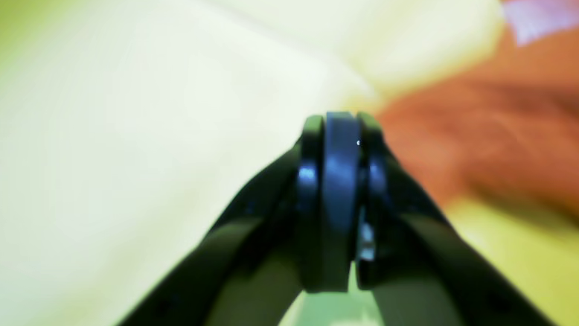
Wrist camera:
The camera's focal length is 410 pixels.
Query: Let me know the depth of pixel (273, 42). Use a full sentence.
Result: The z-distance from the camera to pixel (273, 42) is 23.7 centimetres.
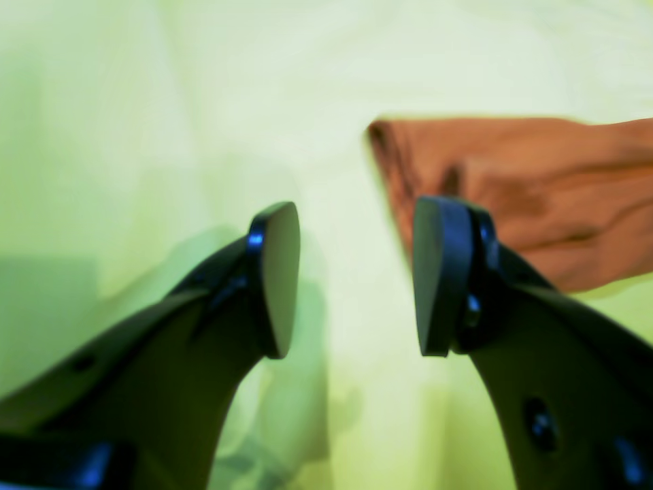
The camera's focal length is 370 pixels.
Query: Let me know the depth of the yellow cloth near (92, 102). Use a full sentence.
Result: The z-distance from the camera to the yellow cloth near (92, 102) is 18.6 centimetres.
